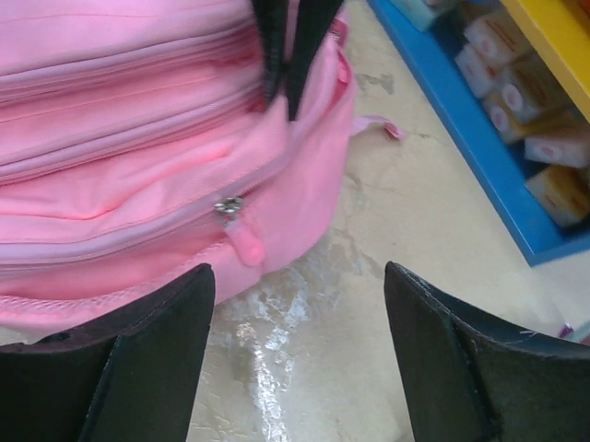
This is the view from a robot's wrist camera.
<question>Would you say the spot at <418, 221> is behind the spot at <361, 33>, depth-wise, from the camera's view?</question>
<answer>no</answer>
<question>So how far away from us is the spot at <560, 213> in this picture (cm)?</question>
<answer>41.3</answer>
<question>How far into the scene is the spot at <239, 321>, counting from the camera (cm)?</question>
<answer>29.9</answer>
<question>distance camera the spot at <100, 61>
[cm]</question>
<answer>17.3</answer>
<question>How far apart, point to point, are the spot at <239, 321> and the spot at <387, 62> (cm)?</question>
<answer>37.2</answer>
